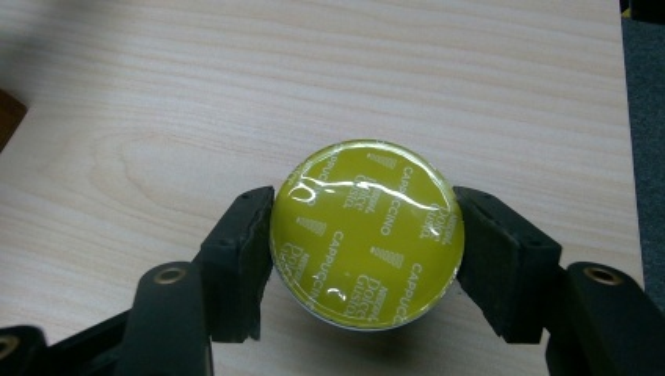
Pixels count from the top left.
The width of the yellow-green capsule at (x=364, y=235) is 4.9 cm.
